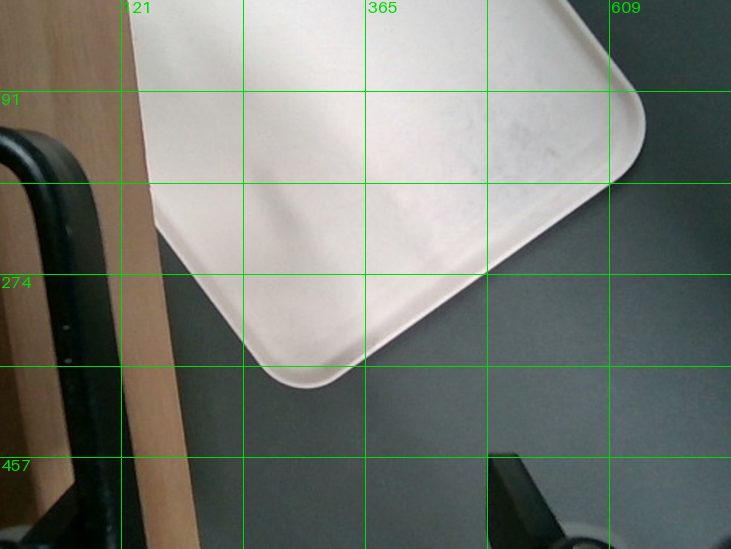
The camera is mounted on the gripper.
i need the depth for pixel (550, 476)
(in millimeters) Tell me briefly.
Pixel (550, 476) sits about 379 mm away.
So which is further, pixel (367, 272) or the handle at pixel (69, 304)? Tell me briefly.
Pixel (367, 272) lies farther out.
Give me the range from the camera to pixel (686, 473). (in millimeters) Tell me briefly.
It's roughly 368 mm from the lens.
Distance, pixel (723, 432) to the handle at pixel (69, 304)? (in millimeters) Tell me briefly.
Looks like 376 mm.
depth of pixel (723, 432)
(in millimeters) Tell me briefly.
Roughly 361 mm.
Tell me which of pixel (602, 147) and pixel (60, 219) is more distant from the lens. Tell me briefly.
Pixel (602, 147) is further.
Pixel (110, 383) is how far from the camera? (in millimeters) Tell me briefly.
That's 112 mm.
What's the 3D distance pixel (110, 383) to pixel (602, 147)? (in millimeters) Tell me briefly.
309 mm
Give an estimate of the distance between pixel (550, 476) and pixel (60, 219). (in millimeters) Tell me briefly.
It comes to 348 mm.
